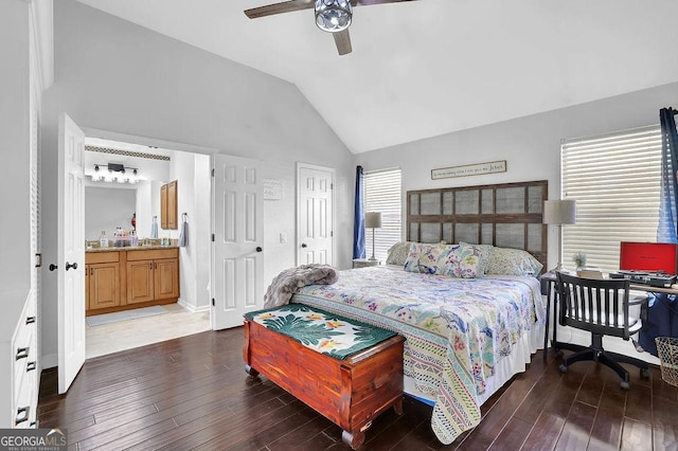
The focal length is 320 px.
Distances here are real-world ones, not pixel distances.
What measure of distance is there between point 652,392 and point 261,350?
120 inches

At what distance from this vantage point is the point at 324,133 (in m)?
5.28

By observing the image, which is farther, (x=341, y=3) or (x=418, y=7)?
(x=418, y=7)

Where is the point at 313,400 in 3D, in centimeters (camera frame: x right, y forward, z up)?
(-17, 209, -115)

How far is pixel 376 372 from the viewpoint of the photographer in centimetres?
198

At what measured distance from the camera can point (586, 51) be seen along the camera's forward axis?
9.60 feet

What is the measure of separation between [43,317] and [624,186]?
5651mm

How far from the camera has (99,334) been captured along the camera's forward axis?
3719 millimetres

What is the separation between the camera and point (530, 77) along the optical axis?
3350mm

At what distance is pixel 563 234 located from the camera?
3537mm

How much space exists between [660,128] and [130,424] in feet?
16.1

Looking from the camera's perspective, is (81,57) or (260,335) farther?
(81,57)

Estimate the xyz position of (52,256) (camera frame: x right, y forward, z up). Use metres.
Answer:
(-2.64, 2.95, -0.29)

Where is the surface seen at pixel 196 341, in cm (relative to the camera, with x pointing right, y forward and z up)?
(-158, 354, -128)

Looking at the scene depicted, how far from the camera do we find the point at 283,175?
15.6ft

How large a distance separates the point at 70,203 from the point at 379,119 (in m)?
3.79

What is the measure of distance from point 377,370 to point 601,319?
1.98m

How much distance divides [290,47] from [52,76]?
236 cm

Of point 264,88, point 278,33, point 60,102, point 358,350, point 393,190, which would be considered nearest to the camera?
point 358,350

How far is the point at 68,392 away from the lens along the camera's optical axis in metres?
2.45

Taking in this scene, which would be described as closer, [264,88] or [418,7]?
[418,7]

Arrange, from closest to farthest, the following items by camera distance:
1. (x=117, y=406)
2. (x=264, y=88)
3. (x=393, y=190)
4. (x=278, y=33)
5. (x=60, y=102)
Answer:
1. (x=117, y=406)
2. (x=60, y=102)
3. (x=278, y=33)
4. (x=264, y=88)
5. (x=393, y=190)

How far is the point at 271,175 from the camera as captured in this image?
461cm
